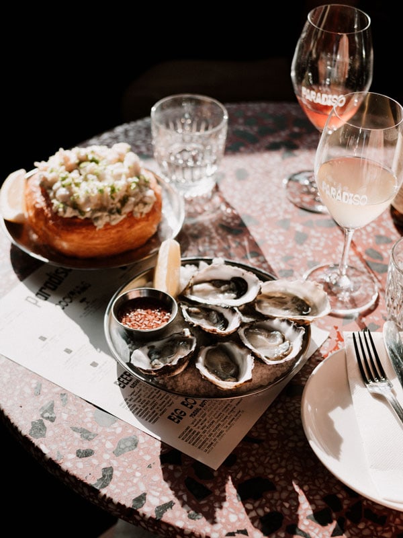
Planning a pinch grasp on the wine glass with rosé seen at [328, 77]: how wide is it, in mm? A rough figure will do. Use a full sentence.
From the image, the width of the wine glass with rosé seen at [328, 77] is estimated at 86 millimetres.

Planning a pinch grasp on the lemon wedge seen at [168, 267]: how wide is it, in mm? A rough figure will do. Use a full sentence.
From the image, the width of the lemon wedge seen at [168, 267] is estimated at 24 millimetres.

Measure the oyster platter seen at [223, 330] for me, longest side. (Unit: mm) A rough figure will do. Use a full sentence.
Judging from the image, the oyster platter seen at [223, 330] is about 204 millimetres long.

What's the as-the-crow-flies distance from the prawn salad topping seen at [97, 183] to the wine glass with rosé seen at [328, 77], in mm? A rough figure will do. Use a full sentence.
The segment joining the prawn salad topping seen at [97, 183] and the wine glass with rosé seen at [328, 77] has a length of 282 millimetres.

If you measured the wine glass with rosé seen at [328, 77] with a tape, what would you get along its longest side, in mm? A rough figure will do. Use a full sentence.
Based on the photo, the length of the wine glass with rosé seen at [328, 77] is estimated at 225 millimetres.

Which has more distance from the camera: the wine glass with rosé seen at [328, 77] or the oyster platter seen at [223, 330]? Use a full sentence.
Depth comparison of the oyster platter seen at [223, 330] and the wine glass with rosé seen at [328, 77]: the farther is the wine glass with rosé.

